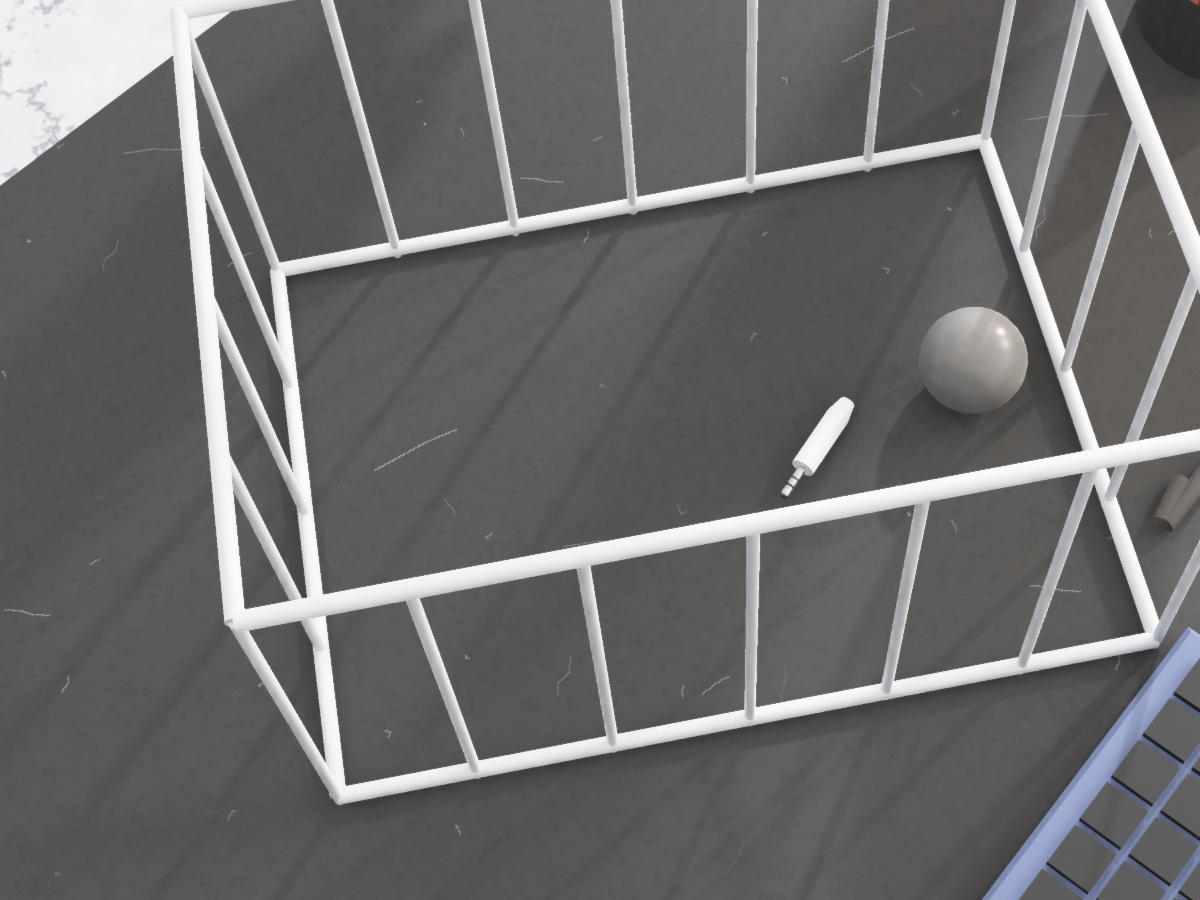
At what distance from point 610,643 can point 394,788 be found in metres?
0.093

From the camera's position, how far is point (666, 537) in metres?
0.526

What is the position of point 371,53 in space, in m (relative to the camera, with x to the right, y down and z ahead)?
(-0.099, -0.171, 0.823)

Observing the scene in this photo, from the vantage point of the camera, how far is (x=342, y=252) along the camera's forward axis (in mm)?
767

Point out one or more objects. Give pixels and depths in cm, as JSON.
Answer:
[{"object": "ball", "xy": [973, 360], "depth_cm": 69.0}]

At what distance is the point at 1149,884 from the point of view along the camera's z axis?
0.617 metres

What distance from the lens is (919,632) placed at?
68.1 cm

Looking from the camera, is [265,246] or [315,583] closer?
[315,583]

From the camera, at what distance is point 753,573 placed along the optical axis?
21.81 inches

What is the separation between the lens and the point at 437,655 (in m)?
0.567

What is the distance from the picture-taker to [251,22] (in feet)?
2.740

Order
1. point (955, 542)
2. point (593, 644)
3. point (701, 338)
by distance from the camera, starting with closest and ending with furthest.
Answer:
point (593, 644) < point (955, 542) < point (701, 338)

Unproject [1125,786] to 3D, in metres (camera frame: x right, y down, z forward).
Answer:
(0.175, 0.112, 0.634)

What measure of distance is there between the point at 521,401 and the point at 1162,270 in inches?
10.10

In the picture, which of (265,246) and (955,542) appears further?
(265,246)

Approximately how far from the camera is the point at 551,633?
0.690 metres

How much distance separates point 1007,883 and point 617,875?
0.425 feet

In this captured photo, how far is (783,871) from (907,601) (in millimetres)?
113
